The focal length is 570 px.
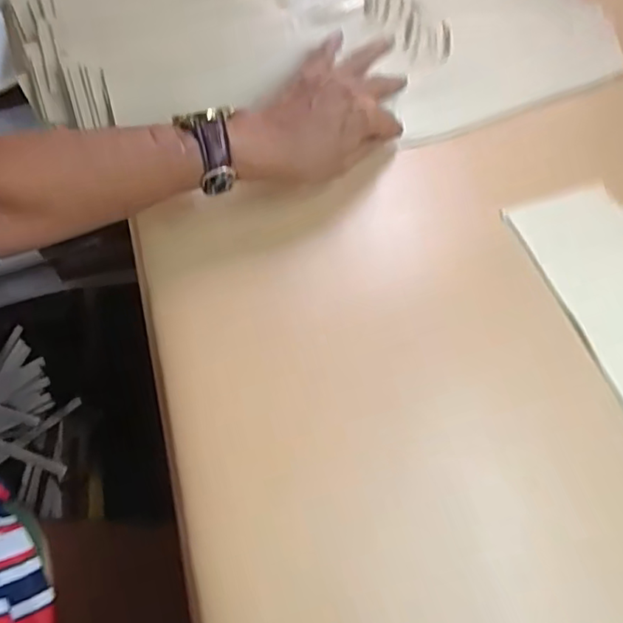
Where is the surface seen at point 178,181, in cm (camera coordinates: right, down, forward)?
(-8.5, -8.1, 35.2)

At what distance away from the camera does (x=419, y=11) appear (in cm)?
47.9

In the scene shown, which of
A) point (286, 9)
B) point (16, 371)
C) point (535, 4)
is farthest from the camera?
point (16, 371)

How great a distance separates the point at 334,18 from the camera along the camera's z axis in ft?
1.53

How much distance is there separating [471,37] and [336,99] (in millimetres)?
184

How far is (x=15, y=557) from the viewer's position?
1.274 ft

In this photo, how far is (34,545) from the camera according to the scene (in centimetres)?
40.0

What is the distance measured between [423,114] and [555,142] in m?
0.13

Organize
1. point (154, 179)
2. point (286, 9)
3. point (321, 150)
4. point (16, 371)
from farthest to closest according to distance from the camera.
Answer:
point (16, 371) > point (286, 9) > point (321, 150) > point (154, 179)

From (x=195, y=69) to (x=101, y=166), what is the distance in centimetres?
13.5

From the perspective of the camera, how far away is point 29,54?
0.42 meters

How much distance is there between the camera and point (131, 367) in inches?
30.48

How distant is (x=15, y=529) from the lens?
0.40 meters

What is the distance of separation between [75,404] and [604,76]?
70.8 cm

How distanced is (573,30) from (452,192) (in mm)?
191

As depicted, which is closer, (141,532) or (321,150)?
(321,150)

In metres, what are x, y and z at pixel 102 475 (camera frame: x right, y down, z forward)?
(-0.295, 0.229, 0.768)

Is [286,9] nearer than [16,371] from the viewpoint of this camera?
Yes

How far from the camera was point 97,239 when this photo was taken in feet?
2.19

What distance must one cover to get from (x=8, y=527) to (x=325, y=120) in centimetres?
37.0

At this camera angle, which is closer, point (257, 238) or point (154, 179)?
point (154, 179)

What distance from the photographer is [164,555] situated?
18.36 inches

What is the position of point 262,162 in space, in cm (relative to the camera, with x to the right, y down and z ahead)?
(-3.3, -9.5, 36.8)
